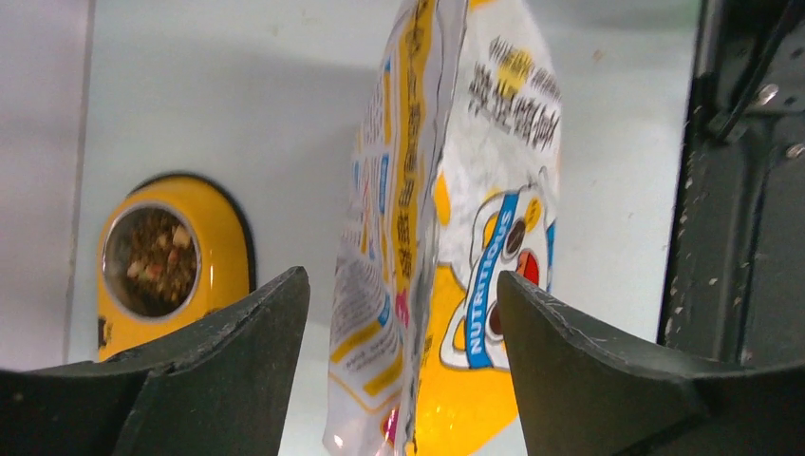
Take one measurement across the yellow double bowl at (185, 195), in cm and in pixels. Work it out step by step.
Real size ≈ 18.5 cm
Opposite edges: (97, 285), (243, 218)
Apparent size = sqrt((243 - 97)^2 + (285 - 218)^2) = 161 px
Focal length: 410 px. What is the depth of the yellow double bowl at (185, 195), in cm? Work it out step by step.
Distance from the camera = focal length * real size / apparent size = 410 * 18.5 / 161 = 47.1 cm
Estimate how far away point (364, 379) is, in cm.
23.4
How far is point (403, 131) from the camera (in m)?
0.20
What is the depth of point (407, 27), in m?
0.20
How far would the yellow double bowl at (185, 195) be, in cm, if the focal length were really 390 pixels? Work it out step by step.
Distance from the camera = focal length * real size / apparent size = 390 * 18.5 / 161 = 44.8 cm
